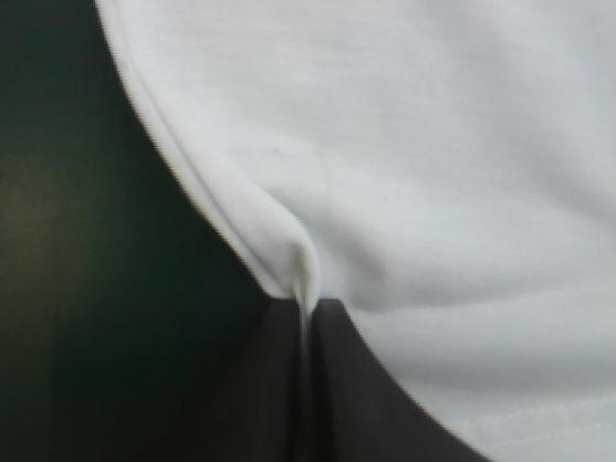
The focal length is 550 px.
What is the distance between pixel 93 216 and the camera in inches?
4.43

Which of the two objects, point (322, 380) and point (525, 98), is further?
point (525, 98)

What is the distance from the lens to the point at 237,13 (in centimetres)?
11.6

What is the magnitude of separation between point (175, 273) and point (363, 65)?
2.42 inches

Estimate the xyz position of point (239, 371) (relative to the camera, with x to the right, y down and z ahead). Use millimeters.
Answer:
(-11, 22, 87)

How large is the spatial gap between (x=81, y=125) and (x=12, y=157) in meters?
0.015

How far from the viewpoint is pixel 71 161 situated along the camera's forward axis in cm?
11.0

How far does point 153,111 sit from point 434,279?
70 mm

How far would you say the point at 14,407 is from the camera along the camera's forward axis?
11.6cm

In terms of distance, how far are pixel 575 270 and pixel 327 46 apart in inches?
3.13

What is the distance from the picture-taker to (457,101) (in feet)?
0.410

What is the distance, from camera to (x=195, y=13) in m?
0.114

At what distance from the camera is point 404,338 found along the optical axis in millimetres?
125

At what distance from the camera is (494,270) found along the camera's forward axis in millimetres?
127

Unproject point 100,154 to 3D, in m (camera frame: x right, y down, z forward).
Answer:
(-0.042, -0.016, 0.111)

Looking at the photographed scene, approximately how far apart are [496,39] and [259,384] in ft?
0.302

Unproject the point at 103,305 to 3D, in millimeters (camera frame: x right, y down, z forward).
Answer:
(-42, 15, 115)

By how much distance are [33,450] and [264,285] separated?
5.8 centimetres

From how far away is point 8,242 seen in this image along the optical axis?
4.37 inches

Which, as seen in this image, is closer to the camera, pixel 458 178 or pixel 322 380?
pixel 322 380
